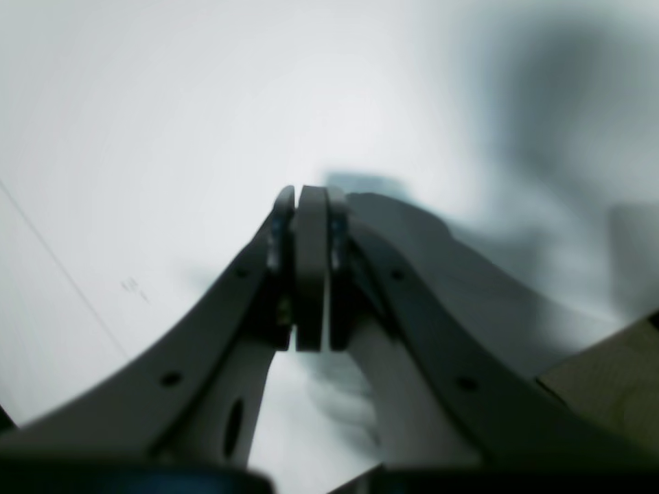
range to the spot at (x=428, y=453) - 6.2 centimetres
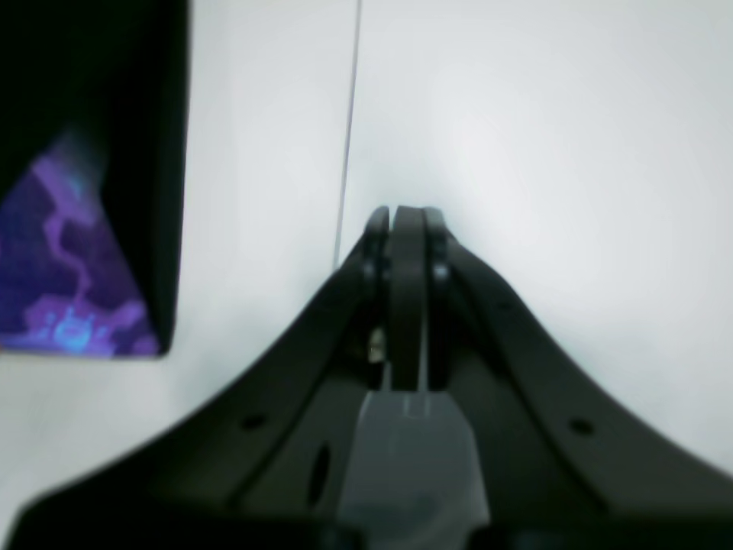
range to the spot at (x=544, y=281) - 16.8 centimetres
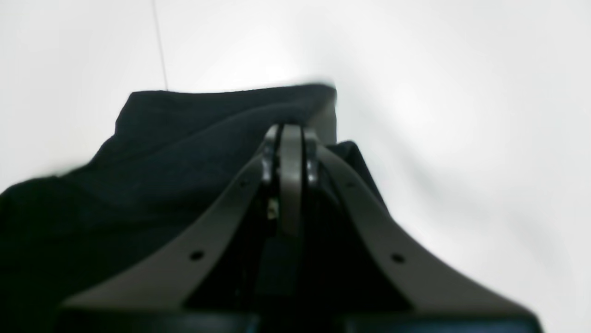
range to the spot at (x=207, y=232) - 6.5 centimetres
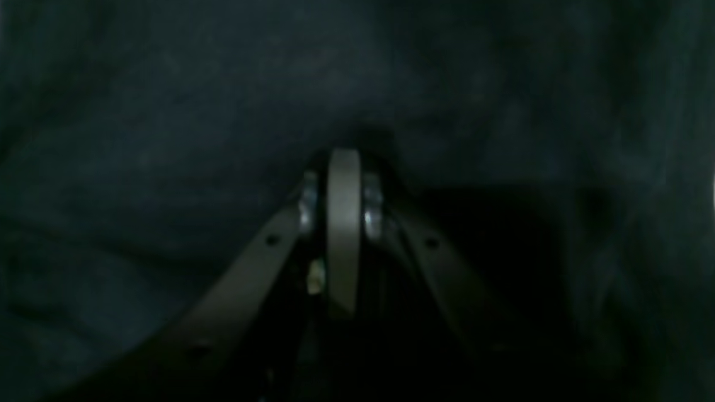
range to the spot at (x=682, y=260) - 10.2 centimetres
